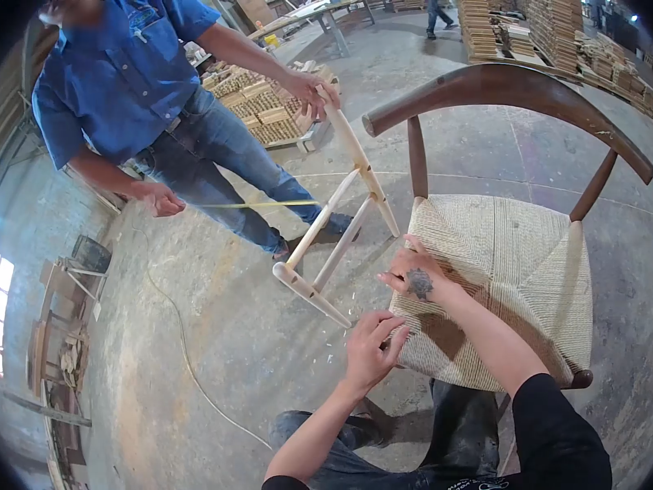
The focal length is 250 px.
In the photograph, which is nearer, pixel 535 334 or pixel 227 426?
pixel 535 334

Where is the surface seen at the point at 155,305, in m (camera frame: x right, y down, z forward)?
(-1.357, 0.460, 1.592)

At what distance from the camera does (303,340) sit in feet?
3.26

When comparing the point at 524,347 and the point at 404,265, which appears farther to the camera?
the point at 404,265

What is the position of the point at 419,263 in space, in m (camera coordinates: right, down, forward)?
(0.172, 0.033, 0.440)

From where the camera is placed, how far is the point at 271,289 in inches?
46.84

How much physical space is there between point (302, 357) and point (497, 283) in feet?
2.63

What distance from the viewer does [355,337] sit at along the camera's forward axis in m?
0.37

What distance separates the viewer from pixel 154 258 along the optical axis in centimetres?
190.4

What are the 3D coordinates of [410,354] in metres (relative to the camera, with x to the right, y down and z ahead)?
(0.155, 0.200, 0.411)

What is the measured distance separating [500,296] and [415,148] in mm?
340

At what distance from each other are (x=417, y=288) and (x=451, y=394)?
0.28 m

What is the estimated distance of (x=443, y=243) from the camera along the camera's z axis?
49.3 centimetres

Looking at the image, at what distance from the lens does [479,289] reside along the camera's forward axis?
430 mm

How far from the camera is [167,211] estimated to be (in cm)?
53.1

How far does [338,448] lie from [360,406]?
0.38m

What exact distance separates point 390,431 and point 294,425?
1.744 ft

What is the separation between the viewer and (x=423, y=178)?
512 millimetres

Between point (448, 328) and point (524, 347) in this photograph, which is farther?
point (448, 328)

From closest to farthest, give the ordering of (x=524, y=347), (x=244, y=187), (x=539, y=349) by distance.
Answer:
1. (x=524, y=347)
2. (x=539, y=349)
3. (x=244, y=187)

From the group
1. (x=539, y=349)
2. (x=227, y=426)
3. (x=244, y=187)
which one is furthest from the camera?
(x=244, y=187)

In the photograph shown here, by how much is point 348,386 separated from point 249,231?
773 mm

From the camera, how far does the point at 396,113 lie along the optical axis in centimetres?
32.2
